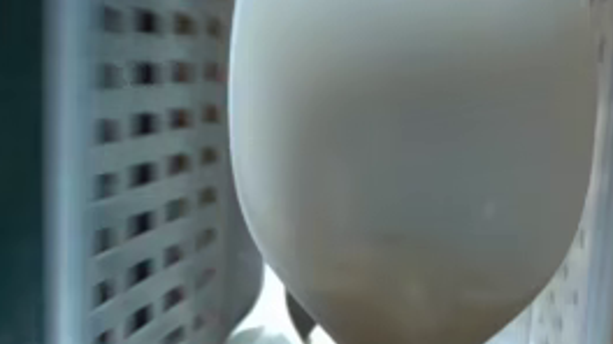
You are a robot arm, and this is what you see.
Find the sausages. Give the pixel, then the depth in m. Not in view
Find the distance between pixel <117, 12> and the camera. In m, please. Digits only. 0.189
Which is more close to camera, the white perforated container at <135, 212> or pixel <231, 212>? white perforated container at <135, 212>
